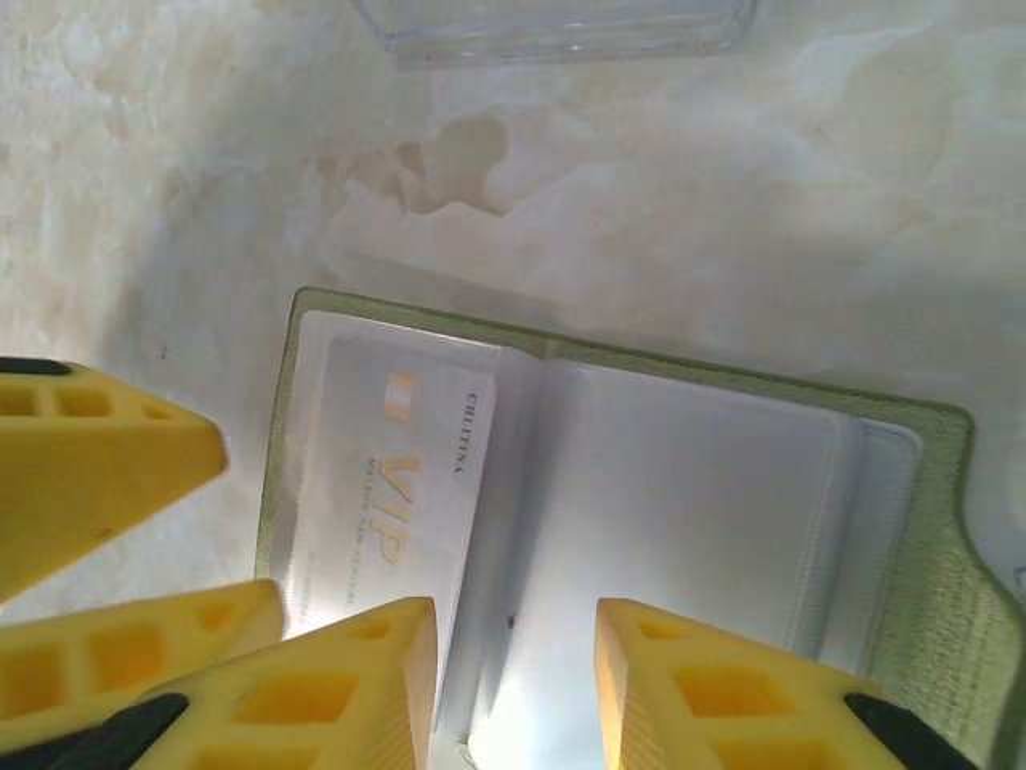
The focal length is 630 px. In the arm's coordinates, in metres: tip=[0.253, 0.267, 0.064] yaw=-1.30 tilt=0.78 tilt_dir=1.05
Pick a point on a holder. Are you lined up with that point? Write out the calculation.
Holder: at (642, 466)
Where the gripper would land if it went straight down: (638, 577)
Error right in the image ≈ 0.001 m
Error up in the image ≈ 0.023 m
Image right, in the arm's axes = (cos(yaw), sin(yaw)) = (cos(-1.30), sin(-1.30)) = (0.267, -0.964)
Image up, in the arm's axes = (-sin(yaw), cos(yaw)) = (0.964, 0.267)
Move = error right × image right + error up × image up = 0.001 × (0.267, -0.964) + 0.023 × (0.964, 0.267) = (0.022, 0.005) m
New position = tip + move = (0.253, 0.267) + (0.022, 0.005) = (0.275, 0.272) m
Length of the move = √(0.022² + 0.005²) = 0.023 m
Lined up (within 0.02 m)? 0.023 ≥ 0.02, so no
